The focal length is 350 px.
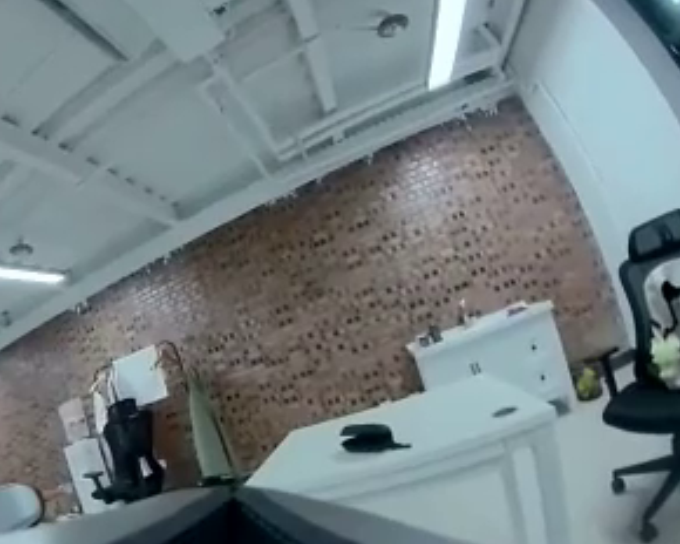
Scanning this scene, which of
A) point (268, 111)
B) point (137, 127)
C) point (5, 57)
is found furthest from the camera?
point (268, 111)

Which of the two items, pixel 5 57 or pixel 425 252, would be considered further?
pixel 425 252

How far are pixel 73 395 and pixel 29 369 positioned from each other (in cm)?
92.5

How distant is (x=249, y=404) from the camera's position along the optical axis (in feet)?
9.425

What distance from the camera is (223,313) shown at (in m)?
3.014

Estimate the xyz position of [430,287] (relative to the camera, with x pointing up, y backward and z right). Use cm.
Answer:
(-11.2, -286.0, 70.3)

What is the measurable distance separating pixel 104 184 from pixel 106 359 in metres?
1.971

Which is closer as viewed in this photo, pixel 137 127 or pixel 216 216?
pixel 137 127

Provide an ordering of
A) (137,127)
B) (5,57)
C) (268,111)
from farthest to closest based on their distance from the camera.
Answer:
(268,111), (137,127), (5,57)

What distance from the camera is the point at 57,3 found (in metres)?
0.946

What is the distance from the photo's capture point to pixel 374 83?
9.311 feet

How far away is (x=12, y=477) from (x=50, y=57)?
5.342 m

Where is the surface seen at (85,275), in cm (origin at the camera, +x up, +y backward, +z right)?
(2.0, -321.3, -273.9)

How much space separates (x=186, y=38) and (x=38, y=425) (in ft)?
15.049

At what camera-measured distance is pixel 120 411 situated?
2.120 metres

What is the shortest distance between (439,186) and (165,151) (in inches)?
85.36

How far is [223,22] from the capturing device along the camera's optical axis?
1.708 meters

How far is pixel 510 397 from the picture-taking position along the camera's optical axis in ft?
2.966

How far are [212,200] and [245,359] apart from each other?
1531 mm

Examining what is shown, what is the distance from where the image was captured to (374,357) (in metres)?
2.831

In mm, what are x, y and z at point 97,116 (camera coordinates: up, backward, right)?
(1034, -1791, -1427)

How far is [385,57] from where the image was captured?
259.7 cm

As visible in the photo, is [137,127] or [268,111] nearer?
[137,127]
